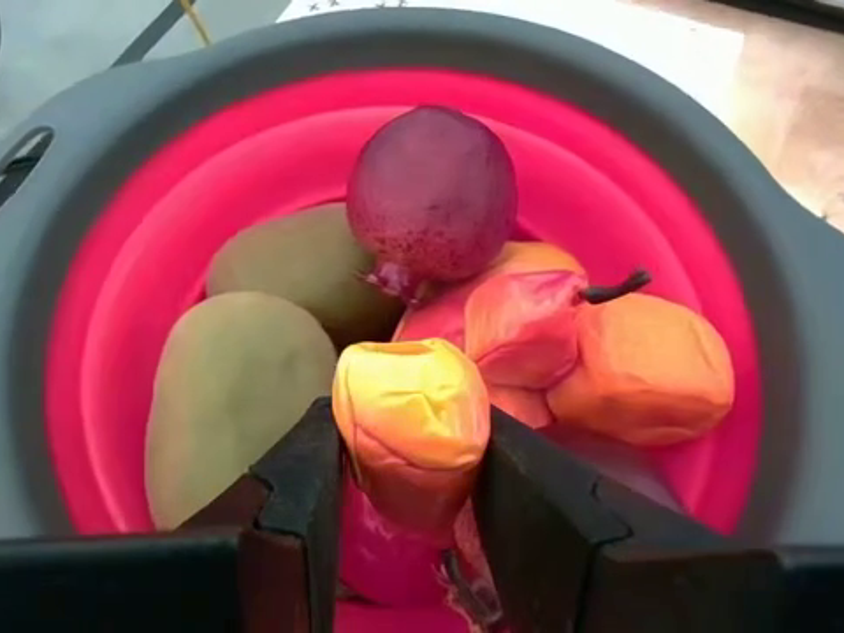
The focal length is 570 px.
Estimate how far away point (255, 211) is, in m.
0.193
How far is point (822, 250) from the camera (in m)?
0.133
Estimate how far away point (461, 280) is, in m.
0.156
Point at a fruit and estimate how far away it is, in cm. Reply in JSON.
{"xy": [247, 366], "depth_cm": 13.4}
